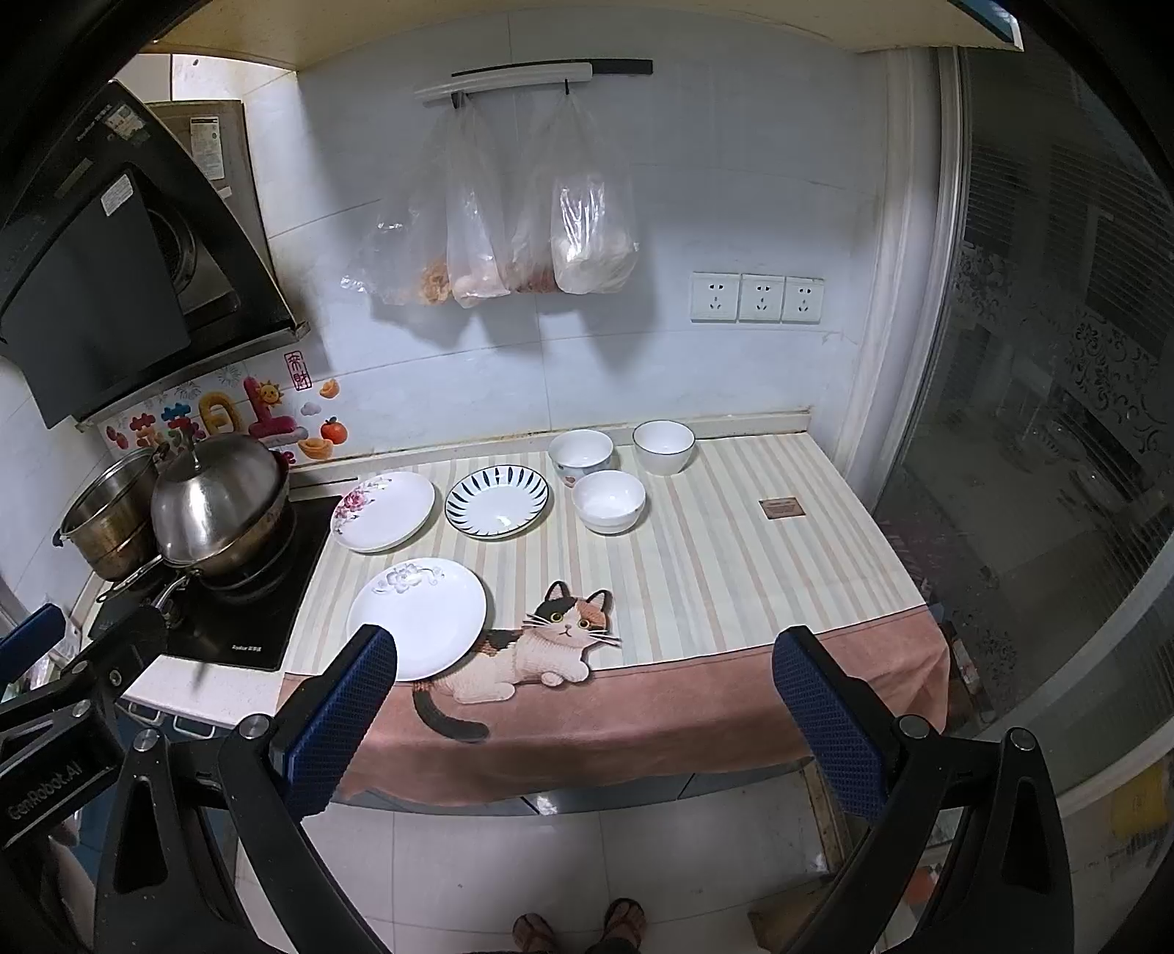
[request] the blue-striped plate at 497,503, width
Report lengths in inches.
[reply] 7
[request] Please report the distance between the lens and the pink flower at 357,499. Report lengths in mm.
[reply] 787
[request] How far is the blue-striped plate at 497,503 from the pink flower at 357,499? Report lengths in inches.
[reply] 11
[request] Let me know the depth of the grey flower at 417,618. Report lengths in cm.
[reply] 59
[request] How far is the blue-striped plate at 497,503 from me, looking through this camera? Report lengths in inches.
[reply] 30
